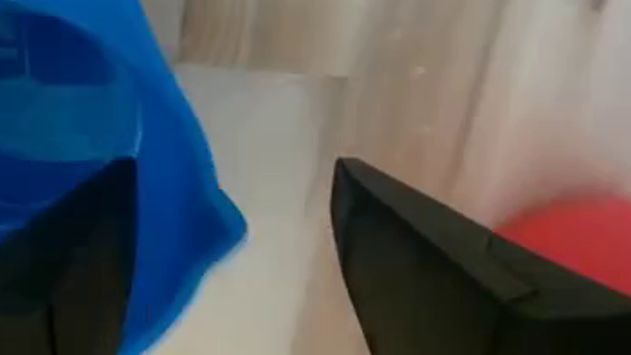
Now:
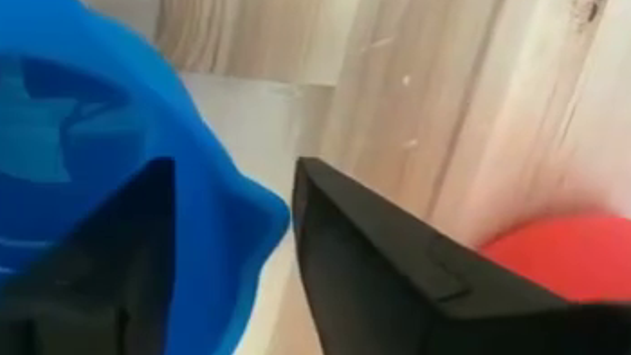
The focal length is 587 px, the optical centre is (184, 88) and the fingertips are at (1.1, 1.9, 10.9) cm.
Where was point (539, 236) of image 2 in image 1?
[557, 220]
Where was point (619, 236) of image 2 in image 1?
out of view
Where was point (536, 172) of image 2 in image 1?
[550, 156]
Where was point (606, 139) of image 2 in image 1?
[618, 124]
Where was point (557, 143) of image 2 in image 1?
[570, 128]
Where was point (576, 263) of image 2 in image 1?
[598, 249]
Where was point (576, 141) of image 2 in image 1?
[588, 126]
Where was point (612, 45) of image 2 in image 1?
[619, 34]
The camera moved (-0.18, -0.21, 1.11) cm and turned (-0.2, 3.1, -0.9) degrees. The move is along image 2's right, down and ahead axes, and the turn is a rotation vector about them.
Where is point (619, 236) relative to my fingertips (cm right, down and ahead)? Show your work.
Same point in image 1: out of view, so can't triangulate
Depth by eye: about 14.2 cm
Right of the camera: about 10.7 cm
Down from the camera: about 3.6 cm
From the fingertips = (right, down, depth) - fingertips = (10.7, 3.6, 14.2) - (1.1, 1.9, 10.9) = (9.6, 1.7, 3.3) cm
Is that point where the fingertips would close? no
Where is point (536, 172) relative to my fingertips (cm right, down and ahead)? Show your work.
Same point in image 1: (550, 156)
Lens distortion: small
With the camera's turn undone = (550, 156) rotated by (0.2, -3.1, 0.9) degrees = (506, 157)
Shift in x = 506 - 536 = -30 px
Pixels from centre = 506 - 184 = 322 px
Depth = (focal length * move right - pixels from centre * move ahead) / shift = (587 * (-0.18) - 322 * 1.11) / (-30) = (-105.66 - 357.42) / (-30) = -463.08 / (-30) = 15.4 cm
Right of the camera = (x - centre x) * depth / focal length = (536 - 184) * 15.4 / 587 = 9.2 cm
Down from the camera = (y - centre y) * depth / focal length = (172 - 88) * 15.4 / 587 = 2.2 cm
From the fingertips = (right, down, depth) - fingertips = (9.2, 2.2, 15.4) - (1.1, 1.9, 10.9) = (8.1, 0.3, 4.5) cm
Is that point where the fingertips would close? no
